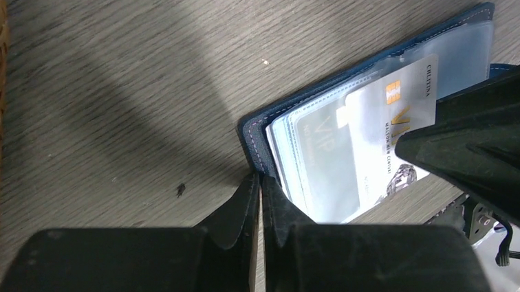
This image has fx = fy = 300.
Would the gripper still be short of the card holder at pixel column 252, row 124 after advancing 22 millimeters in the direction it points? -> No
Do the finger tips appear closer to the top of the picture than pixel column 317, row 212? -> Yes
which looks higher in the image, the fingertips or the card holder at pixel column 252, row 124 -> The card holder at pixel column 252, row 124
